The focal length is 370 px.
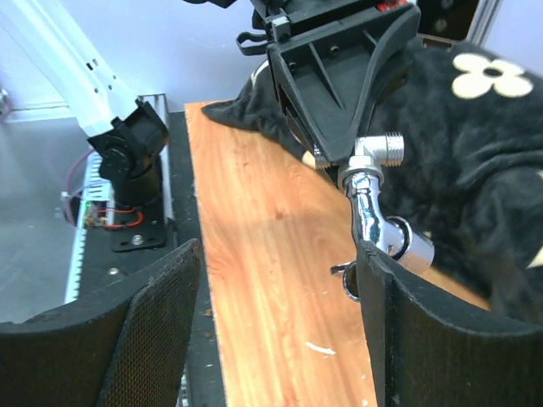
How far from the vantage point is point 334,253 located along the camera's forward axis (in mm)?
513

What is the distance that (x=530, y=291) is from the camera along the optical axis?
36.9 centimetres

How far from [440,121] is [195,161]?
1.293 feet

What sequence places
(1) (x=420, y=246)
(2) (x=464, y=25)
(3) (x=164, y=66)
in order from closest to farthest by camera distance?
(1) (x=420, y=246) < (2) (x=464, y=25) < (3) (x=164, y=66)

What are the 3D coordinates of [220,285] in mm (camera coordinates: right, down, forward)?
(-63, 104, 474)

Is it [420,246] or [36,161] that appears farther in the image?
[36,161]

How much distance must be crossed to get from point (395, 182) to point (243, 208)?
22.6 cm

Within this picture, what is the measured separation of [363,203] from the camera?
19.3cm

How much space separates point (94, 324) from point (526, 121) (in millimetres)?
494

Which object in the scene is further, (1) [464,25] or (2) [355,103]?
(1) [464,25]

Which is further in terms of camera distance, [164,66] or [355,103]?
[164,66]

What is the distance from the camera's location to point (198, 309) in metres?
0.455

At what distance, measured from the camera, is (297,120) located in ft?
0.823

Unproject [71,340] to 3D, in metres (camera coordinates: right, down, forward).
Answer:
(-0.033, 0.023, 0.063)

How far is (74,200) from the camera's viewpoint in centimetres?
56.9

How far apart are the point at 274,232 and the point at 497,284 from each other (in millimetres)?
291

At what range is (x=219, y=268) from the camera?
49.3cm

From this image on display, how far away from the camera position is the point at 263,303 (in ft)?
1.503

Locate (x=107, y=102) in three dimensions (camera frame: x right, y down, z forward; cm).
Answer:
(-18.8, -11.7, 43.8)

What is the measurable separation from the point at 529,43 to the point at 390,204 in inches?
20.87

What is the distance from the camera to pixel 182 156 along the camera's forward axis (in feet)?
2.166

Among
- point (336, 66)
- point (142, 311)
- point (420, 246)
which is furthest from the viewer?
point (336, 66)

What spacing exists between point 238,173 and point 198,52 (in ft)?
0.961
